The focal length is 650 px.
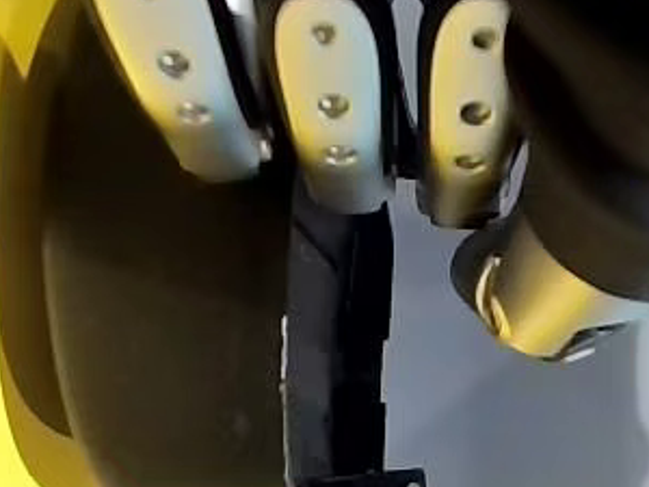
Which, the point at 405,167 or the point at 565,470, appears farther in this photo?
the point at 565,470

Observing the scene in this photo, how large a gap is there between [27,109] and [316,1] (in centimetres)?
12.5

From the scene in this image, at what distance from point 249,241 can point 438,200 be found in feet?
0.11

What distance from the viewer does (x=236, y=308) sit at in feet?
0.38

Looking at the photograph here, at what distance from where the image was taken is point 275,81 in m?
0.09

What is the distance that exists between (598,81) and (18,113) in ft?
0.53

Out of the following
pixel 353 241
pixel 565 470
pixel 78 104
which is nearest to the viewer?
pixel 78 104

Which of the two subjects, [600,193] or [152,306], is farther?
[152,306]

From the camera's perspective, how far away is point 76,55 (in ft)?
0.44

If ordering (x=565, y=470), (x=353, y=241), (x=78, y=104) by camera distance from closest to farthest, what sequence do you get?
1. (x=78, y=104)
2. (x=353, y=241)
3. (x=565, y=470)

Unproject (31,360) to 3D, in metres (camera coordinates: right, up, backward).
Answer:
(-0.072, -0.030, -0.177)

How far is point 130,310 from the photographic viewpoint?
0.13 m

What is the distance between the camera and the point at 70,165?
13.1cm

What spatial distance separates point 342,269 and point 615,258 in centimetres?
11.8

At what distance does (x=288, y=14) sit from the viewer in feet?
0.28

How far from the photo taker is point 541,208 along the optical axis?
80 millimetres

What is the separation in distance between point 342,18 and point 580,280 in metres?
0.04

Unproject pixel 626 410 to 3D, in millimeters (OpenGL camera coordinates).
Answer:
(343, -189, -691)

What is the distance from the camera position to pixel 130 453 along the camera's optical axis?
5.11 inches

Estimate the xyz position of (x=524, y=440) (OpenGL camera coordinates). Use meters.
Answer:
(0.227, -0.224, -0.706)

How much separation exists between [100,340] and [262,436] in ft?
0.12

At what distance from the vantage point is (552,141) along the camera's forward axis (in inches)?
2.77

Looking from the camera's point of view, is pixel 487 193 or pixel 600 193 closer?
pixel 600 193
